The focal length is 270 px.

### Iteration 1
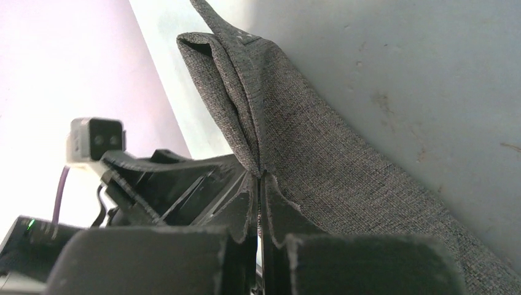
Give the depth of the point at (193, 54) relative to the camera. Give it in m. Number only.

0.145

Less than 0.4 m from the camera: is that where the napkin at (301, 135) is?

Yes

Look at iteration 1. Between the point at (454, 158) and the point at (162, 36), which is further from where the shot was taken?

point at (162, 36)


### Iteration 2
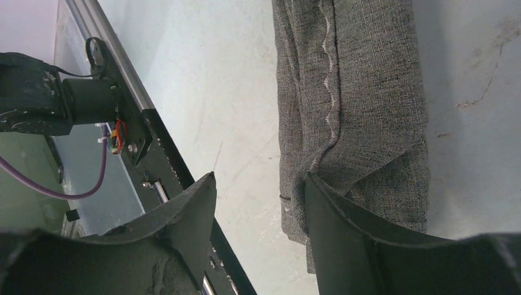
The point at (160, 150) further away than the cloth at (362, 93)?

Yes

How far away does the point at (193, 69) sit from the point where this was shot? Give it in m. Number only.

0.274

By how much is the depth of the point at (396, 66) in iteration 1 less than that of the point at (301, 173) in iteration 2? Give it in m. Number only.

0.045


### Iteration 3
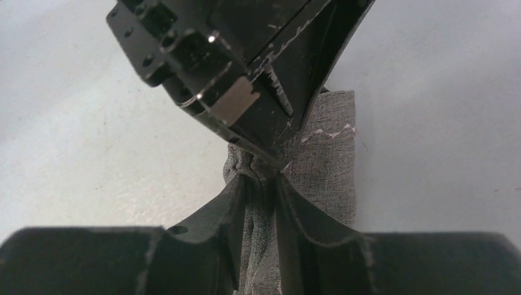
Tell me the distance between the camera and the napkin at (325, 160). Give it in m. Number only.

0.158

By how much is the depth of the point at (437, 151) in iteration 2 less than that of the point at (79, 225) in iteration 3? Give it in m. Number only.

0.053

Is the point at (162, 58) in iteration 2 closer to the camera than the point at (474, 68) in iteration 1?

No

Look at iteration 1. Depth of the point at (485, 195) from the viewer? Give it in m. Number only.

0.112

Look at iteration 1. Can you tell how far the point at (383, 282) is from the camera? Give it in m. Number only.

0.030

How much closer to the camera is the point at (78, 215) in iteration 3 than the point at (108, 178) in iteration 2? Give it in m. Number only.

0.298

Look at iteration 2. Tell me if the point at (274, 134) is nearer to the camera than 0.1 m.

No

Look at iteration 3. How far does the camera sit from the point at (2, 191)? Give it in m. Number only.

0.201

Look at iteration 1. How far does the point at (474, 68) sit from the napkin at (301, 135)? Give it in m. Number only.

0.091

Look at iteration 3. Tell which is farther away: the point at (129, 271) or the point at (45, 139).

point at (45, 139)

